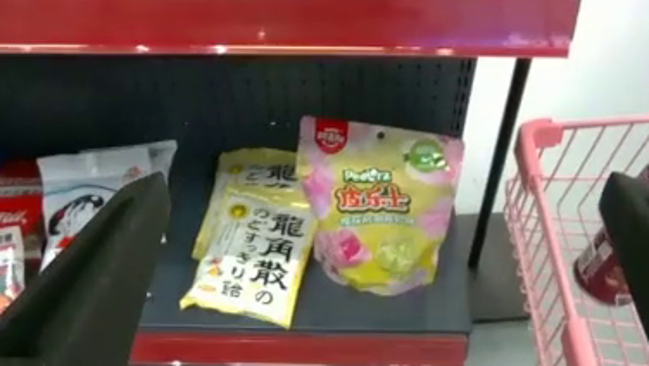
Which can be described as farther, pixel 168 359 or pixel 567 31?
pixel 168 359

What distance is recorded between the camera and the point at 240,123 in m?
0.790

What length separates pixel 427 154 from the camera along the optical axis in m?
0.562

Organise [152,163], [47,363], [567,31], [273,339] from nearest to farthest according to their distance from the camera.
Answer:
[47,363] → [567,31] → [273,339] → [152,163]

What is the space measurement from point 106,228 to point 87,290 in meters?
0.015

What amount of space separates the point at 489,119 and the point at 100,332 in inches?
64.87

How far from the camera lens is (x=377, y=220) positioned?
23.75 inches

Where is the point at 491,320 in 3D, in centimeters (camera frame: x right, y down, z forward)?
(34.7, 28.5, 115.8)

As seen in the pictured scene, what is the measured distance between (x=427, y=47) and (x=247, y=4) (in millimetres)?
106

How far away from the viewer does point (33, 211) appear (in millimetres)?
714

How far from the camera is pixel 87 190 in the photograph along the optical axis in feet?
2.379

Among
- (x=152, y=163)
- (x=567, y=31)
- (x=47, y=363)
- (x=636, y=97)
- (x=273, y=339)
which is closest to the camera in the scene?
(x=47, y=363)

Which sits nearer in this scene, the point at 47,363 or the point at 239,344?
the point at 47,363

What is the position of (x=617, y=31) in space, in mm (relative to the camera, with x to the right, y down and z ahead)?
(1038, -532, 2021)

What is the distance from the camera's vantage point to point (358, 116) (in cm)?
77.0

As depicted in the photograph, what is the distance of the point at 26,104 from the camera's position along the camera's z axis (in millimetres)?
786

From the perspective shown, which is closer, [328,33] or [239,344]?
[328,33]

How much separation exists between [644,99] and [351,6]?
68.62 inches

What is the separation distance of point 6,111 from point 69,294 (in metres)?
0.815

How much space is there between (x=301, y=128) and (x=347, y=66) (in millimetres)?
160

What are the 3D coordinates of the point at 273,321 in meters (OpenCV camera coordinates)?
(-0.055, 0.156, 0.631)

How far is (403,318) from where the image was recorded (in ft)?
2.083

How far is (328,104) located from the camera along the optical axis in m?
0.758
